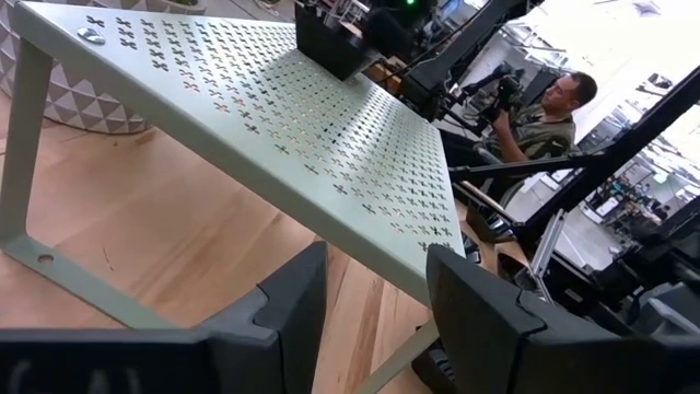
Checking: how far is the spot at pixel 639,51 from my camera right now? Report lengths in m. 3.784
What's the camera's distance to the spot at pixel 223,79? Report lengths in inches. 7.0
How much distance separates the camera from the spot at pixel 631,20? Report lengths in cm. 372.8
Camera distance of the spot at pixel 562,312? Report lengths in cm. 6.6
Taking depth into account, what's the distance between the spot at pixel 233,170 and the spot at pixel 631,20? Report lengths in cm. 505.8
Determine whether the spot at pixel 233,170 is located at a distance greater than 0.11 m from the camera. Yes.
